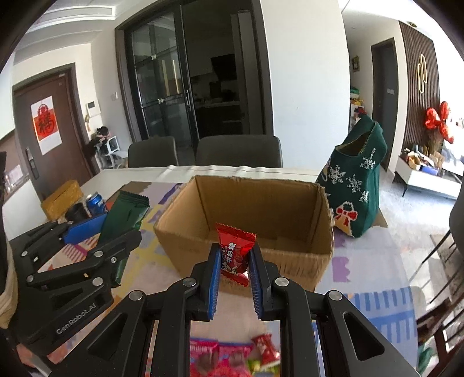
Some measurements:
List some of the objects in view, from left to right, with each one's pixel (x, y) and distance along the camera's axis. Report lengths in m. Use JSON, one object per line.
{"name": "black chair", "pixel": [155, 151], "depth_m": 0.898}
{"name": "black chair", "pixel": [254, 151], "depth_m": 0.692}
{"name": "cardboard box", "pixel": [291, 220], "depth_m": 0.320}
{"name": "green fabric gift bag", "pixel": [350, 179], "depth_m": 0.299}

